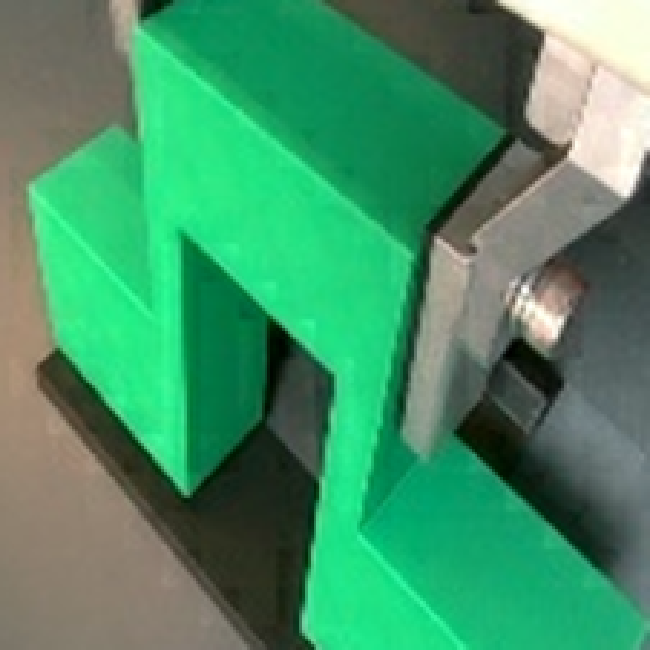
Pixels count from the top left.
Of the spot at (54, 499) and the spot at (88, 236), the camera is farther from the spot at (54, 499).
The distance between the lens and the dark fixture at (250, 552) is two hundred three millimetres.
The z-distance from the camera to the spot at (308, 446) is two hundred twenty millimetres.
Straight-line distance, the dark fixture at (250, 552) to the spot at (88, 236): seventy-seven millimetres.
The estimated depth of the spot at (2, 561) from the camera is two hundred seventy-two millimetres.
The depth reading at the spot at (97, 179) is one hundred ninety-nine millimetres.
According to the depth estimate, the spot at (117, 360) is one hundred ninety-six millimetres from the camera.
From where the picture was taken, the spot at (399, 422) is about one hundred thirty-nine millimetres away.
